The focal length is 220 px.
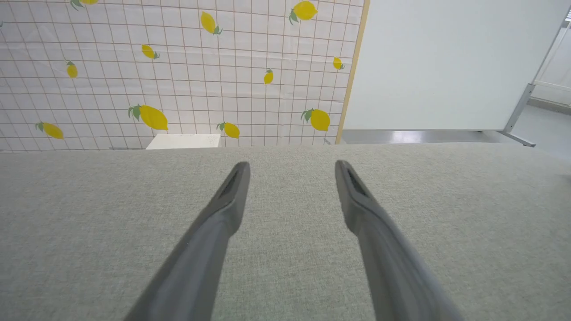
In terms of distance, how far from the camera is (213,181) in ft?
0.780

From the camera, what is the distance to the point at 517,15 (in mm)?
930

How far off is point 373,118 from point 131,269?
1119 millimetres

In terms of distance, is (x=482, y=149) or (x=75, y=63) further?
(x=75, y=63)

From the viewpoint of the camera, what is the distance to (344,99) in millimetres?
825

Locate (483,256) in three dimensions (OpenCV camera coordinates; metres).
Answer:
(0.165, 0.086, 0.172)

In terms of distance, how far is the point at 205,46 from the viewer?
0.659 metres

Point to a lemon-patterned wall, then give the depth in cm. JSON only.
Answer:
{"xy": [179, 67], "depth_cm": 67.8}

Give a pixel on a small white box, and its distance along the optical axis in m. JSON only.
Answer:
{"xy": [183, 141], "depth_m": 0.759}

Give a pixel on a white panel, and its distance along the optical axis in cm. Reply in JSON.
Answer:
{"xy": [445, 62], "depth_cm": 99.4}

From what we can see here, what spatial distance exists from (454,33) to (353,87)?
49.8 cm

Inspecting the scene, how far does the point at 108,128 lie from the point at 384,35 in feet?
3.638

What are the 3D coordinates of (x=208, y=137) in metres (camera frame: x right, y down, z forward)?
(-0.273, -0.053, 0.786)

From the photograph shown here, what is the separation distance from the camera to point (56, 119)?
27.47 inches

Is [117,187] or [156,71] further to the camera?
[156,71]

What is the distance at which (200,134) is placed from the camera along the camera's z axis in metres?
0.806

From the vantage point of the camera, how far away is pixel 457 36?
3.075 ft

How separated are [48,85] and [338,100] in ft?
3.127

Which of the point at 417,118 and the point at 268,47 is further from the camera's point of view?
the point at 417,118

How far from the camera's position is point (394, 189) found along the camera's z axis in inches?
9.49
